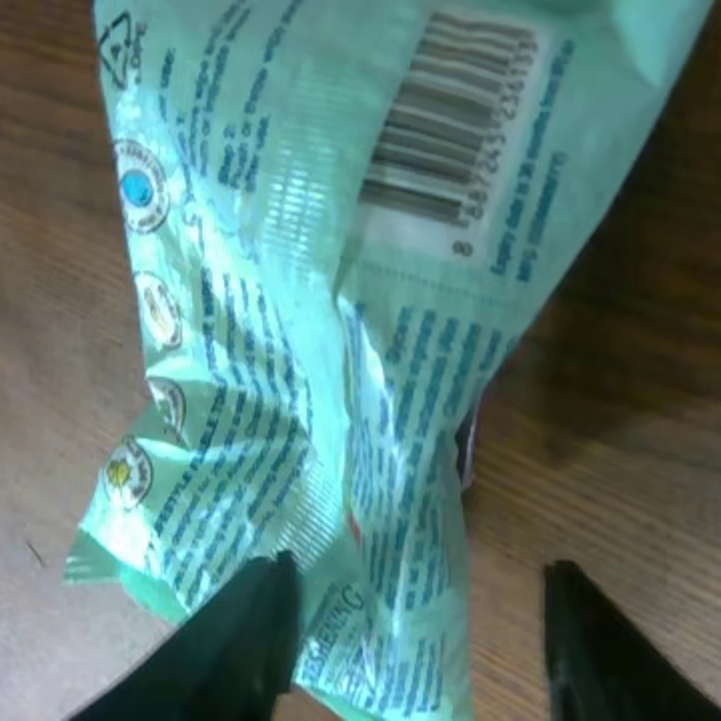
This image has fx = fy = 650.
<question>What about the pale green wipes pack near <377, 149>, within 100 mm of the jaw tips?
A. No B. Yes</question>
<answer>B. Yes</answer>
